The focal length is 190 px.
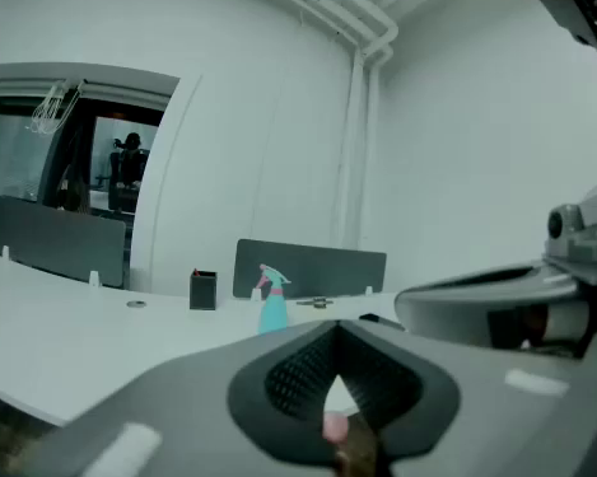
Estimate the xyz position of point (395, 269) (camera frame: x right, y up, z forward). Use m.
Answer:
(0.581, -0.195, 1.068)

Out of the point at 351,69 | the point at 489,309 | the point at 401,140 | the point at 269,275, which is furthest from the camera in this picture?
the point at 351,69

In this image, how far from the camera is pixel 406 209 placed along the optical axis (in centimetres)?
103.4

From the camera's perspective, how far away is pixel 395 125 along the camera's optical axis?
1139mm

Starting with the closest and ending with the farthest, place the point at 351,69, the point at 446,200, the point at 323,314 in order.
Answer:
1. the point at 323,314
2. the point at 446,200
3. the point at 351,69

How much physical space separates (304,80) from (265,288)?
4.336ft

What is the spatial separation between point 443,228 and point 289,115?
44.03 inches

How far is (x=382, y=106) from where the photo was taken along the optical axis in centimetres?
125.9

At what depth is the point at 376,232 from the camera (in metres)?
1.207

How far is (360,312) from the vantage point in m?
0.733

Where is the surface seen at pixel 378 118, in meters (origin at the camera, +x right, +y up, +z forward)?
(0.618, 0.964, 1.276)

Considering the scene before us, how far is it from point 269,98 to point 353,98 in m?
0.639

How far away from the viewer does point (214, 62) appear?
0.834 metres

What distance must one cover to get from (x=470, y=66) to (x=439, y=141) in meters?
0.605

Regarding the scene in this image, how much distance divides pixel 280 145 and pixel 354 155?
1.803 ft

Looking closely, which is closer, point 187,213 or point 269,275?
point 269,275

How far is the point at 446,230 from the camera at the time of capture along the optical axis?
0.827 metres

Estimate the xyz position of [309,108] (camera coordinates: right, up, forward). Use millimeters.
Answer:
(52, 855, 1107)

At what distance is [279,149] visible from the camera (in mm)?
1039

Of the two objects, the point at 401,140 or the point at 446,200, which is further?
the point at 401,140

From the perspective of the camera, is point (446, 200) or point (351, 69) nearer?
point (446, 200)

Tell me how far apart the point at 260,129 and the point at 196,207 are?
54.6cm

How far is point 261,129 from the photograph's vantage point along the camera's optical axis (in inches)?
38.95
